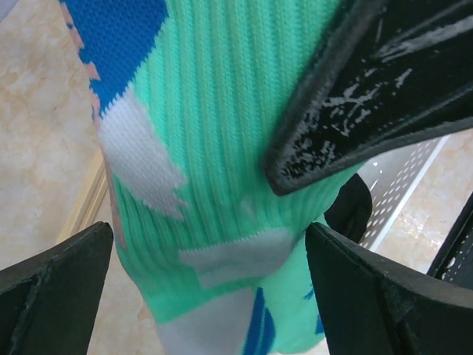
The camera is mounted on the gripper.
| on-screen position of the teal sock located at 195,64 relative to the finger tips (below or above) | above |
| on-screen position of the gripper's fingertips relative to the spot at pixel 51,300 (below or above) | above |
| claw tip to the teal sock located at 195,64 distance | 0.084 m |
